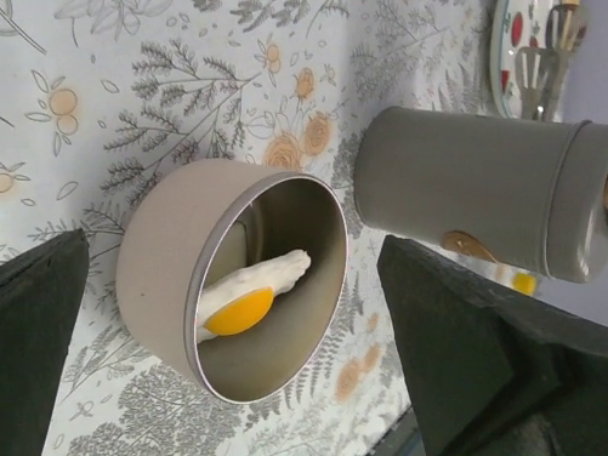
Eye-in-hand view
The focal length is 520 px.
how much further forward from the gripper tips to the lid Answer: 10.7cm
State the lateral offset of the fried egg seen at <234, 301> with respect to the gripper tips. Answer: left by 0.2cm
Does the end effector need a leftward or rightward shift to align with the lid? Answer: right
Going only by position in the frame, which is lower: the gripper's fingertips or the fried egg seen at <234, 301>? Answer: the fried egg seen at <234, 301>
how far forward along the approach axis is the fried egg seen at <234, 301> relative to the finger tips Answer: 3.8cm
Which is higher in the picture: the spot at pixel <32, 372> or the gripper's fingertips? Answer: the gripper's fingertips
